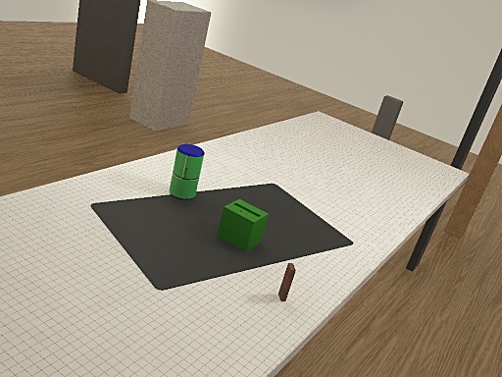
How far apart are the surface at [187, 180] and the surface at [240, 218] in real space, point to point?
About 20.2 cm.
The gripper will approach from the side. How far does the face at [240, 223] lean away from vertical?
About 0 deg.
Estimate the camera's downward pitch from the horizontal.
About 25 deg.
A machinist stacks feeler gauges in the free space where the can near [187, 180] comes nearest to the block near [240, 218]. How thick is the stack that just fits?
About 13.7 cm.
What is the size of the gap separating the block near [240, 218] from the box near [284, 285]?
About 14.1 cm.
